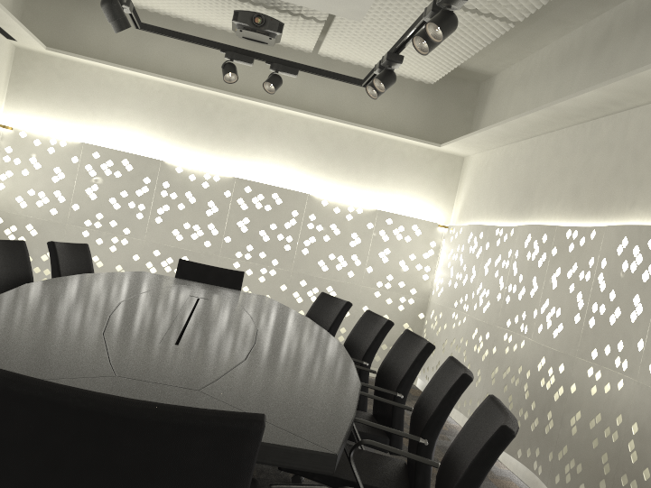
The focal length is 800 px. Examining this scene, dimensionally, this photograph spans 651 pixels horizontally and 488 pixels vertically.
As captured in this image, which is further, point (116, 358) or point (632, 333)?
point (632, 333)

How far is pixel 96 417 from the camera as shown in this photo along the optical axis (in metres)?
1.19

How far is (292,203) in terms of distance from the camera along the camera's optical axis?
659 cm

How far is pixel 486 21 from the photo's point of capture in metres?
4.65

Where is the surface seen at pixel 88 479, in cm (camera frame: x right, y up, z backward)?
(-36, -36, -123)

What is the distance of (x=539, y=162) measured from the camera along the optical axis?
5063 millimetres

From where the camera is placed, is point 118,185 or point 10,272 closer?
point 10,272

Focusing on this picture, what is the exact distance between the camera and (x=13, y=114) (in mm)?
6483

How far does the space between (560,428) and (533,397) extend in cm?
40

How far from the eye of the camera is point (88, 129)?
6547 mm

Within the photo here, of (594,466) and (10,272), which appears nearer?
(594,466)

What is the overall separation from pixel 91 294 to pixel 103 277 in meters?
0.77

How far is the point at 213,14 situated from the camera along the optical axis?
5975mm

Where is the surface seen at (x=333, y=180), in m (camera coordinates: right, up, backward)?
(0.07, 0.53, -6.77)

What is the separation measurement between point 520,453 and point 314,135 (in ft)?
11.1

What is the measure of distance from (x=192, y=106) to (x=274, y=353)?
4386 mm

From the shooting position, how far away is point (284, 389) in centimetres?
202

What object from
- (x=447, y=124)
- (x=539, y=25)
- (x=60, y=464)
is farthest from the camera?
(x=447, y=124)

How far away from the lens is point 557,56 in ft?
16.9

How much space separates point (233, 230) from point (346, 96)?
1.47 metres

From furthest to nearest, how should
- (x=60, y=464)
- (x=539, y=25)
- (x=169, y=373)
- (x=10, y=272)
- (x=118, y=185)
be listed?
1. (x=118, y=185)
2. (x=539, y=25)
3. (x=10, y=272)
4. (x=169, y=373)
5. (x=60, y=464)

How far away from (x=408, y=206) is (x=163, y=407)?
5.75 meters

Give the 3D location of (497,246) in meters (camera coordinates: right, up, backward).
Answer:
(1.16, -0.02, -5.35)
